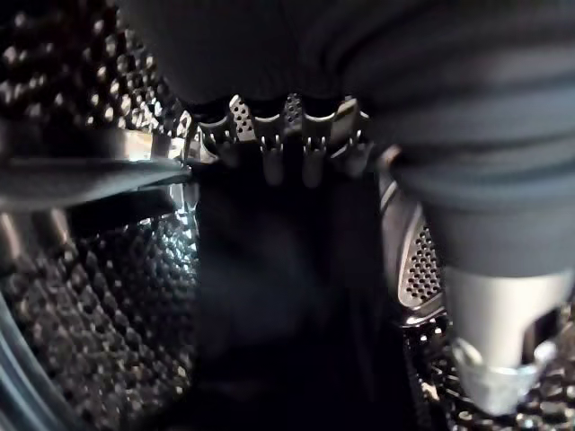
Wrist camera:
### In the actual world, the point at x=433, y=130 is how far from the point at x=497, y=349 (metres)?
0.050

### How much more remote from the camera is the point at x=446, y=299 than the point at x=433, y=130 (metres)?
0.022

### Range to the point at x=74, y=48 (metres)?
0.062

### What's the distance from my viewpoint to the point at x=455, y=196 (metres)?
0.050

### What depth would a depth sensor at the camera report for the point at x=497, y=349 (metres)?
0.061

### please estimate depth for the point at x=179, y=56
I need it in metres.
0.056

